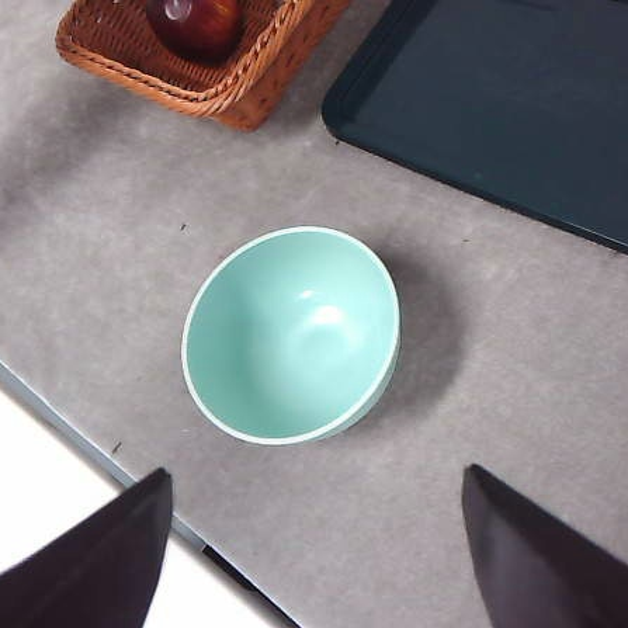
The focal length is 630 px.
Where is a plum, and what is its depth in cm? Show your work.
Position in the image: (197, 24)
Edges: (153, 32), (242, 32)
Span in pixels = 242 - 153 = 89 px
Actual span: about 6.3 cm
Depth = focal length * actual span / span in pixels = 630 * 6.3 / 89 = 44.6 cm
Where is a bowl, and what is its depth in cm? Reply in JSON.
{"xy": [291, 333], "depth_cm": 38.1}
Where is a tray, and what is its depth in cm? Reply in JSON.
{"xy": [541, 113], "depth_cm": 37.8}
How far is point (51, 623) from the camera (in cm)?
7.8
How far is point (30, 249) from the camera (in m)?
0.492
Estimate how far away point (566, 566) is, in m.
0.083
